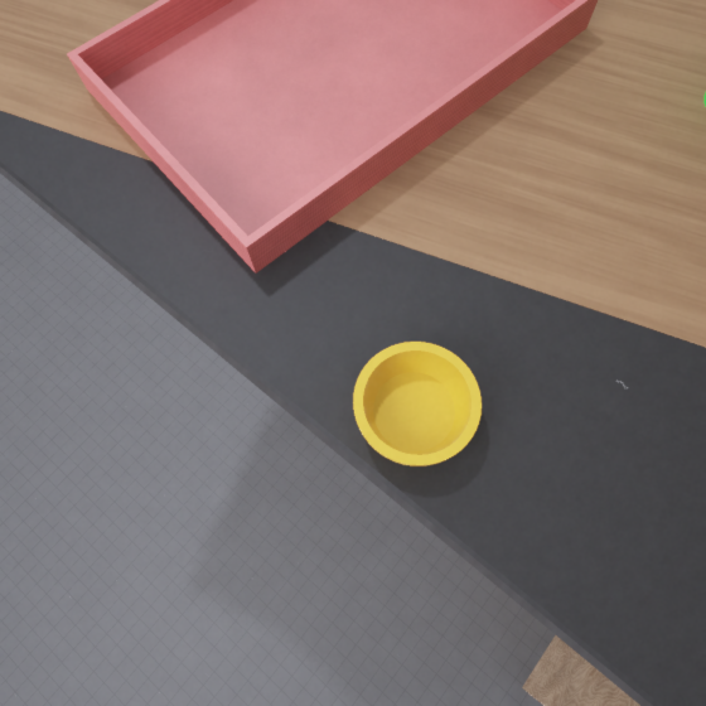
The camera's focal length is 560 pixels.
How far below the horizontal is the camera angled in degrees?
69 degrees
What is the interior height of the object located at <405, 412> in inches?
0.6 inches
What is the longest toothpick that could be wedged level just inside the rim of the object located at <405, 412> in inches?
1.8 inches
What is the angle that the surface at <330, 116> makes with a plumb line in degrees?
90 degrees
